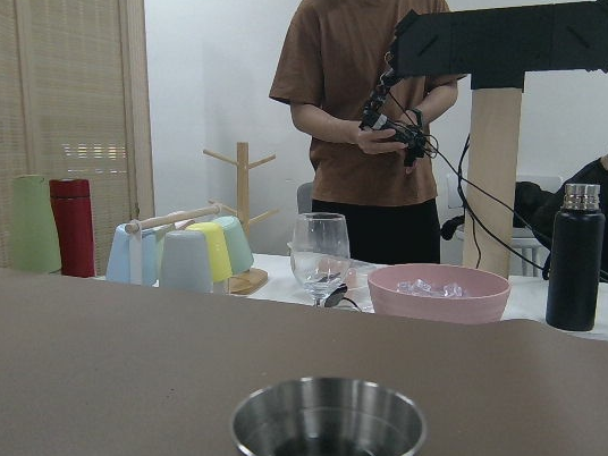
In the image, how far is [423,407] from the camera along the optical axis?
0.365m

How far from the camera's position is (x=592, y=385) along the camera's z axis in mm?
397

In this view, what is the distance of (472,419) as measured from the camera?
0.349 m

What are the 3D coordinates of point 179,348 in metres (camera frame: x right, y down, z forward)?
(-0.111, 0.108, 0.470)

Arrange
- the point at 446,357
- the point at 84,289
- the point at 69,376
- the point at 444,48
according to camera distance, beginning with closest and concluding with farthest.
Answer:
the point at 69,376, the point at 446,357, the point at 84,289, the point at 444,48

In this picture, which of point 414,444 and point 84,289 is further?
point 84,289

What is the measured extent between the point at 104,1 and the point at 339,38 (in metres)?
0.912

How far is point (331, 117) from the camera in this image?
1.473 m

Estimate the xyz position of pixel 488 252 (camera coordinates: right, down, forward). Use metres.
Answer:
(0.377, 0.050, 1.079)

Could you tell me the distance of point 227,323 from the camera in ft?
1.767

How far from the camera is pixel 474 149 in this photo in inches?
42.75

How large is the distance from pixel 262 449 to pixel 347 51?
1.396 meters

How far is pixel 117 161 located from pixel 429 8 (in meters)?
1.187

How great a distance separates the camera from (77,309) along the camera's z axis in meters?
0.583

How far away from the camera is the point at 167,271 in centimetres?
73.4

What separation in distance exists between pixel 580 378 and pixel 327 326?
22.9cm

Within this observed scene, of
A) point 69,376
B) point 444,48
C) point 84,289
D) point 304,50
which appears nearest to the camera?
point 69,376

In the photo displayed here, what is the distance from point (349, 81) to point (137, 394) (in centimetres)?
124.5

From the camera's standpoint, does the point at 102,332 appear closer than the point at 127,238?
Yes

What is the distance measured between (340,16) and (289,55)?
0.173m

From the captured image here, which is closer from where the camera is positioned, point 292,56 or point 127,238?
point 127,238

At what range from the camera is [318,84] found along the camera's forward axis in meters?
1.510

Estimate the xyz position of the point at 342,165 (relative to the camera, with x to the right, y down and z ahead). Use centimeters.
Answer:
(11.0, -18.3, 154.0)
